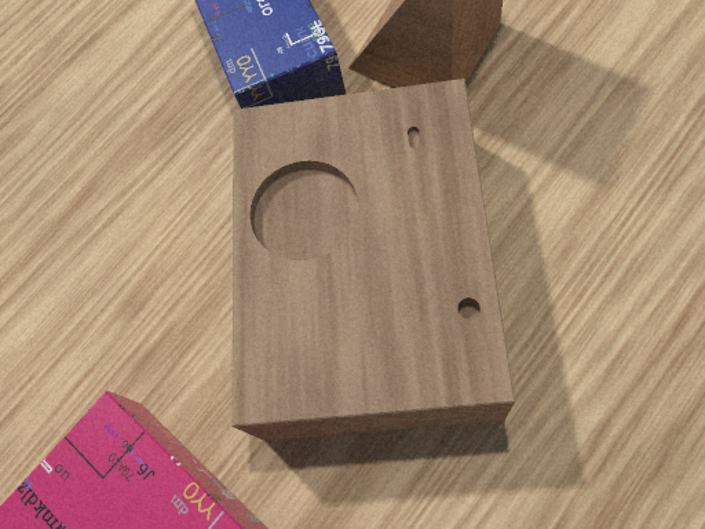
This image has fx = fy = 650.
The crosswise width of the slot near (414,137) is 5 mm.
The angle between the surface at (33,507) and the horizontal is 0°.
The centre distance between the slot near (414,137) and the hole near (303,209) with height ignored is 51 mm.
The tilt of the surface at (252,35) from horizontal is 0°.
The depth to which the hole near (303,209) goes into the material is 6 mm.
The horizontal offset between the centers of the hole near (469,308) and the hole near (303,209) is 73 mm.
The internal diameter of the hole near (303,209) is 42 mm.
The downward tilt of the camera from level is 67°.
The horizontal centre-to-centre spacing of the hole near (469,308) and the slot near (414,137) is 72 mm.
